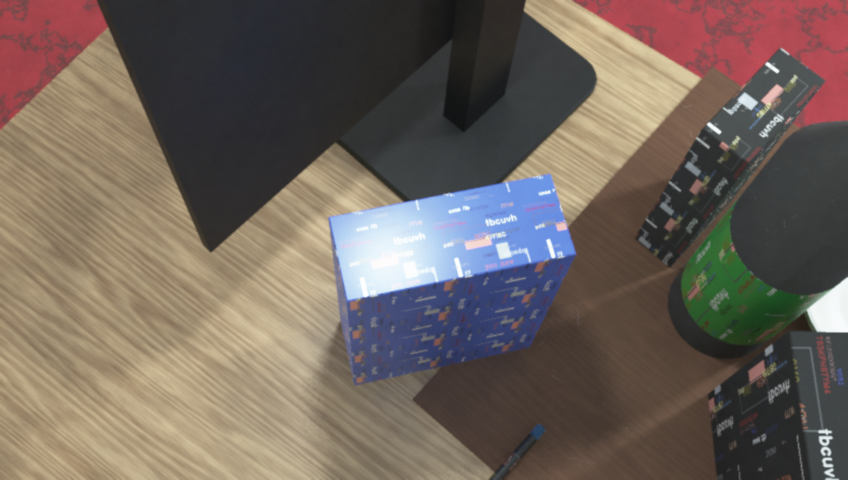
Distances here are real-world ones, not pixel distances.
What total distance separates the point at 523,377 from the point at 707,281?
164mm

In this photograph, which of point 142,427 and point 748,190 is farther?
point 142,427

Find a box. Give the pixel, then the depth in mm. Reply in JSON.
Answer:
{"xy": [727, 154], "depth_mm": 651}

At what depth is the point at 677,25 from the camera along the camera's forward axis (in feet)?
5.813

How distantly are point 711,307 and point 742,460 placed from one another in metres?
0.112

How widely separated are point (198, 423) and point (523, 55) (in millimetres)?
432

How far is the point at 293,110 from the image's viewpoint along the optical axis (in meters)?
0.623

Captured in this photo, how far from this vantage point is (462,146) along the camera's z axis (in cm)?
84.5

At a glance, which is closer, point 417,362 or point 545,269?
point 545,269

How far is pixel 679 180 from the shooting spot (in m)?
0.714

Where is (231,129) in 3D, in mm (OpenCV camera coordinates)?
(-115, -66, 576)

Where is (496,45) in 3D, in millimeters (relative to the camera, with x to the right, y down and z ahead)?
(57, -153, 759)

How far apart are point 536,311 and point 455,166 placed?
0.630 ft

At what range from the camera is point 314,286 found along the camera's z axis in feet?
2.621

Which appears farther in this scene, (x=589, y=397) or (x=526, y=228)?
(x=589, y=397)

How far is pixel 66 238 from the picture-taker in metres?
0.806

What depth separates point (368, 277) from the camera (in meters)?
0.586

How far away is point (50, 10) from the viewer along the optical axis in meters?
1.726
